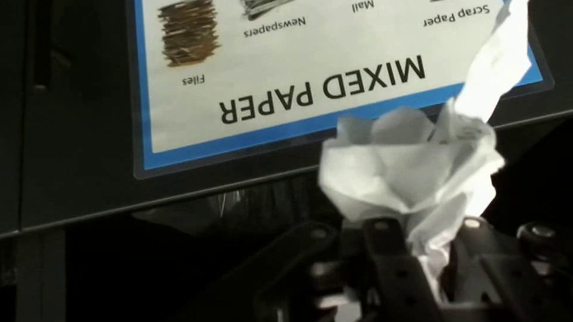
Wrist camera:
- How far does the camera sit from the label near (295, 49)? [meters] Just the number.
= 0.317
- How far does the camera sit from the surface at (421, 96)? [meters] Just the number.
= 0.287
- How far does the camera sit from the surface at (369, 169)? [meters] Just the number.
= 0.145
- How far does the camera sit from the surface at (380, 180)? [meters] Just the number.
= 0.143
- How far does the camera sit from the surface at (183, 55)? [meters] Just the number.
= 0.336
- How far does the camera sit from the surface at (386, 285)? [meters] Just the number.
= 0.092
